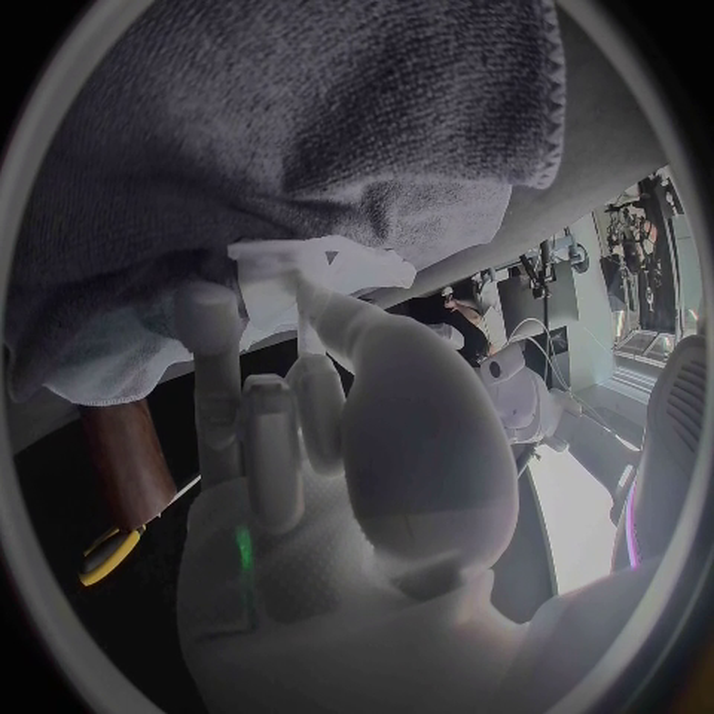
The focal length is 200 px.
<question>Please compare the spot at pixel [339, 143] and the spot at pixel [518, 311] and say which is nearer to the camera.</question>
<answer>spot at pixel [339, 143]</answer>
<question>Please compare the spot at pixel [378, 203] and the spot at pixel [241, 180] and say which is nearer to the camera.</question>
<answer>spot at pixel [241, 180]</answer>
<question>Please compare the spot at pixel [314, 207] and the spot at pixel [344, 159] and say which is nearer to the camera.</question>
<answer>spot at pixel [344, 159]</answer>
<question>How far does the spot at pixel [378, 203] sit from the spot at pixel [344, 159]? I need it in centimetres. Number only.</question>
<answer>3.4</answer>
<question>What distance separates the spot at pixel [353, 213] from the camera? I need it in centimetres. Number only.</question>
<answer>6.9</answer>
